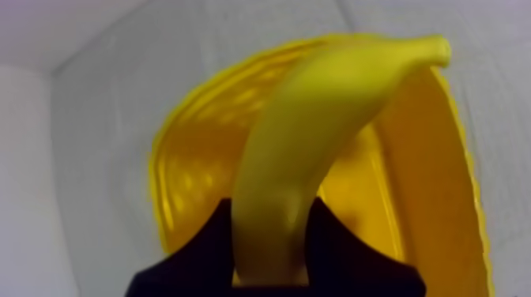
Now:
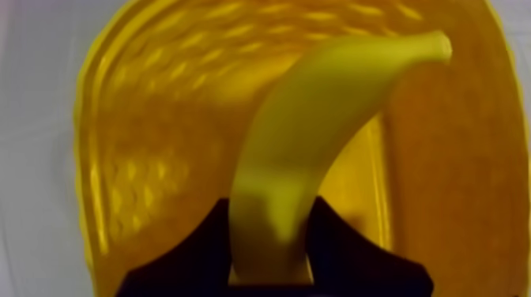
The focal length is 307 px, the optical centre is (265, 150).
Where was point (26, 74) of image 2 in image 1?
[80, 148]
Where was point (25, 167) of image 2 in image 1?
[95, 228]
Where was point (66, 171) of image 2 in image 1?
[135, 227]
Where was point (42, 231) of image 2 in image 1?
[118, 279]
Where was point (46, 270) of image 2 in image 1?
out of view
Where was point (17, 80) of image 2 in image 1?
[72, 154]
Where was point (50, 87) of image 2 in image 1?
[106, 159]
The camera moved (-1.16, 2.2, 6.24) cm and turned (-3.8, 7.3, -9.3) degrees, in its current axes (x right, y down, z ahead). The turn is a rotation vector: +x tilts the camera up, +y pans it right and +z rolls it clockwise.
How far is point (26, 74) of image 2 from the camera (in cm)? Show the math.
Same point in image 1: (80, 148)
Lens distortion: too large to triangulate
Depth ≈ 29.7 cm
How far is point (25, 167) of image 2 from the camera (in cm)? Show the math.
Same point in image 1: (95, 228)
Lens distortion: too large to triangulate
Depth ≈ 28.4 cm
